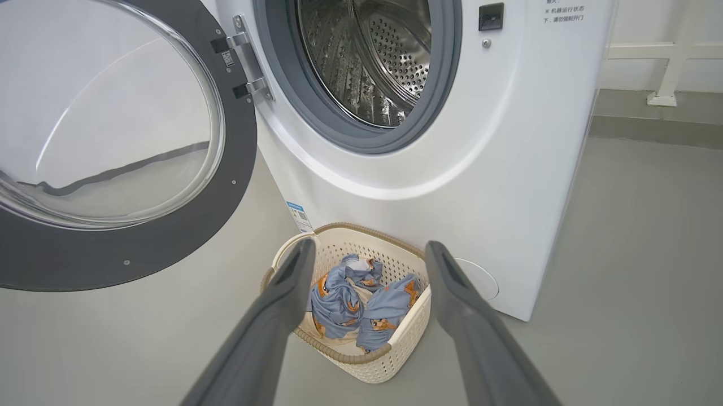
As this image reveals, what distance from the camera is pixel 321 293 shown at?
0.494 m

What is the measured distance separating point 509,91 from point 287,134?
0.397 metres

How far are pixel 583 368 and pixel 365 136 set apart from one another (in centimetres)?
47.2

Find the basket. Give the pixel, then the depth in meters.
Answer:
(406, 332), 0.353 meters

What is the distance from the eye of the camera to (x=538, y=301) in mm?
482

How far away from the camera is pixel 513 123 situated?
0.275m

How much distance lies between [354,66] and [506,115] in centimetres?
41.7

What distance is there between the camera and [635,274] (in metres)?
0.480

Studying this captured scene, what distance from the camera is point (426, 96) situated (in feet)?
1.073

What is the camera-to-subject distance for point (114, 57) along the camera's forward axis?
0.364 metres

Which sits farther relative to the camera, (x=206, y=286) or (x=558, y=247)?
(x=206, y=286)

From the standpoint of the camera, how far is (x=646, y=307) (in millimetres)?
431

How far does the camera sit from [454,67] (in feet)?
0.961

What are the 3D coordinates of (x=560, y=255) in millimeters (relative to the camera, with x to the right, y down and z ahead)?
(399, 103, 545)

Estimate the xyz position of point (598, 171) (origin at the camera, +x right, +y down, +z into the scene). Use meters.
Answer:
(0.631, -0.086, 0.718)

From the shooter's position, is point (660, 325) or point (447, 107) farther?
point (660, 325)

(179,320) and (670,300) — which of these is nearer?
(670,300)

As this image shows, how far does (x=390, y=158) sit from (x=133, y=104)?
0.387 metres

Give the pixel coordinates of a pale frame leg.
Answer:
(672, 56)
